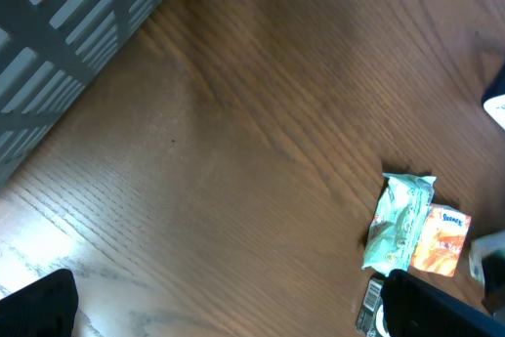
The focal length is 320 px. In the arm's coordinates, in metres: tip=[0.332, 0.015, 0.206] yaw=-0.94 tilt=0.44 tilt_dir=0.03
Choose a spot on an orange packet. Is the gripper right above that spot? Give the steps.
Orange packet: at (446, 224)
Where the gripper would land: (168, 190)
Offset right in the image ~ 0.301 m
Offset up in the image ~ -0.041 m
Image right, in the arm's axes = (cos(yaw), sin(yaw)) = (cos(-0.94), sin(-0.94)) = (0.590, -0.808)
Image up, in the arm's axes = (-sin(yaw), cos(yaw)) = (0.808, 0.590)
Move = offset right * image right + offset up * image up = 0.301 * (0.590, -0.808) + (-0.041) * (0.808, 0.590) = (0.144, -0.267) m
Target = tip + move = (0.332, 0.015) + (0.144, -0.267) = (0.476, -0.252) m
Distance to move = sqrt(0.144**2 + (-0.267)**2) = 0.303 m
Lined up (within 0.02 m)? 0.303 >= 0.02, so no
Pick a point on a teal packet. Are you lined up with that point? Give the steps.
Teal packet: at (401, 213)
Where the gripper would land: (168, 190)
Offset right in the image ~ 0.239 m
Offset up in the image ~ -0.027 m
Image right, in the arm's axes = (cos(yaw), sin(yaw)) = (cos(-0.94), sin(-0.94)) = (0.590, -0.808)
Image up, in the arm's axes = (-sin(yaw), cos(yaw)) = (0.808, 0.590)
Move = offset right * image right + offset up * image up = 0.239 * (0.590, -0.808) + (-0.027) * (0.808, 0.590) = (0.119, -0.209) m
Target = tip + move = (0.332, 0.015) + (0.119, -0.209) = (0.451, -0.194) m
Distance to move = sqrt(0.119**2 + (-0.209)**2) = 0.241 m
Lined up (within 0.02 m)? 0.241 >= 0.02, so no
